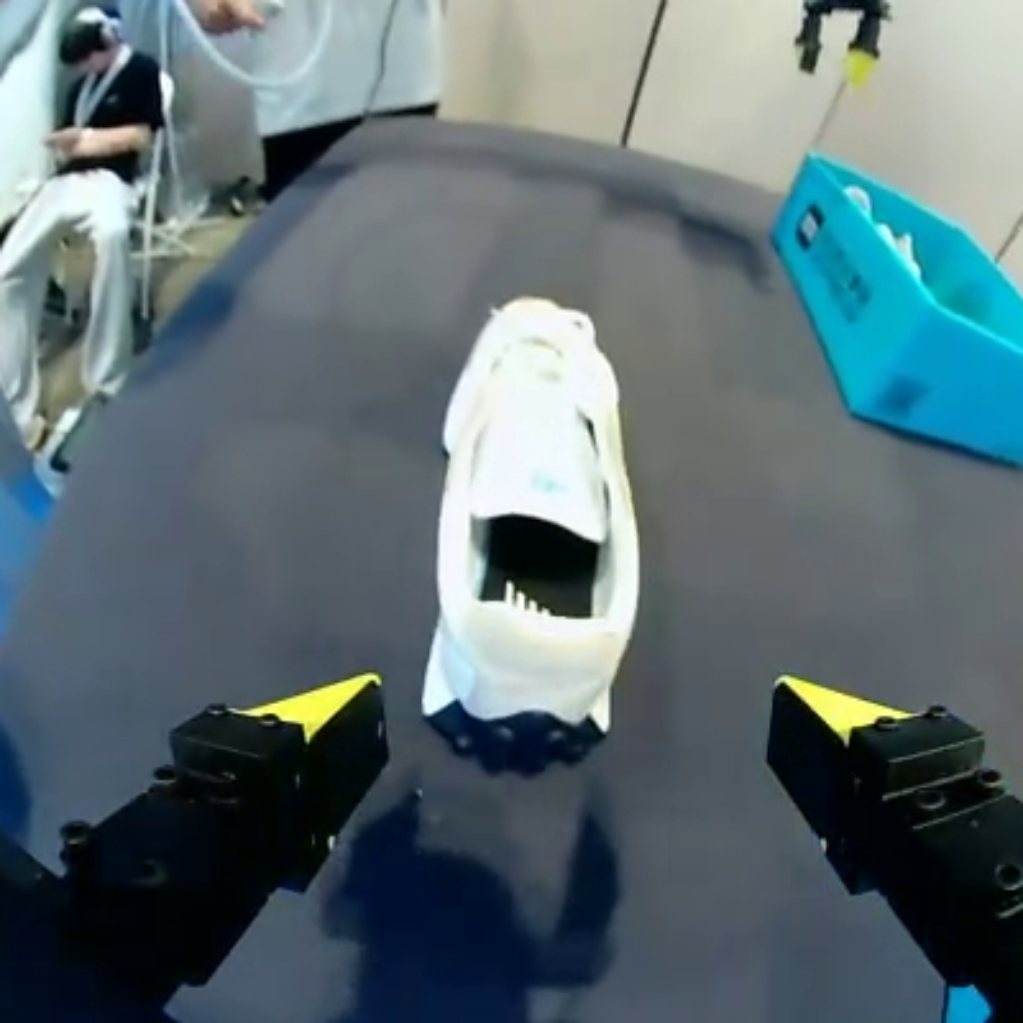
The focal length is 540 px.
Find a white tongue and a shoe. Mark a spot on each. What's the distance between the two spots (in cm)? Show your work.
White tongue: at (535, 469), depth ≈ 23.3 cm
Shoe: at (558, 653), depth ≈ 17.0 cm
Gap in the image plane ≈ 6.3 cm
Depth gap = 23.3 - 17.0 = 6.3 cm
Distance = sqrt(gap in the image plane^2 + depth gap^2) = sqrt(6.3^2 + 6.3^2) = 8.9 cm
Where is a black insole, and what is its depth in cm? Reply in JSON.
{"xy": [535, 558], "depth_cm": 27.3}
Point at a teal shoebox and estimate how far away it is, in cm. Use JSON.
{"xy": [944, 354], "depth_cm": 39.0}
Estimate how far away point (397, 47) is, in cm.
65.3
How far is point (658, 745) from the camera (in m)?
0.262
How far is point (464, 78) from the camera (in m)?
1.379
